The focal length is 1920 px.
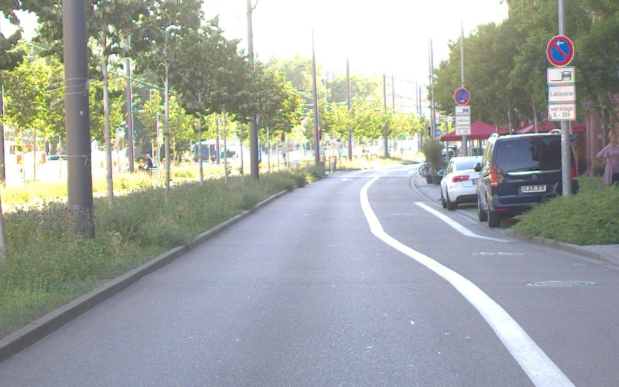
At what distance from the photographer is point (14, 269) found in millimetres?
19921

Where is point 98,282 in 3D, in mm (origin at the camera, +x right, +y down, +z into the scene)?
(-2429, 1018, 22237)

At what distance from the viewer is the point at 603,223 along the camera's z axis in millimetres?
31098

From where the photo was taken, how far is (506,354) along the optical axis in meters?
14.8

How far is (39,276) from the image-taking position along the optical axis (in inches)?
768

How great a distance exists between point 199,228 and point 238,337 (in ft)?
65.6

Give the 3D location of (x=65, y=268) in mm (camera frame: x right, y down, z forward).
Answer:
(-2629, 810, 20798)

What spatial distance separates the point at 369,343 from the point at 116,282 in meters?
7.23

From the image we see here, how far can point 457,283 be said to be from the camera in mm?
23094

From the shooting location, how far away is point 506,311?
18.7 metres

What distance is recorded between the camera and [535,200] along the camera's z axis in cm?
3898

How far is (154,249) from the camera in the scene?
26.6 metres

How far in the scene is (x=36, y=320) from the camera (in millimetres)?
16203

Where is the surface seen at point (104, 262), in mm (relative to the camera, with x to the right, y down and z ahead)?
(-2453, 818, 23023)
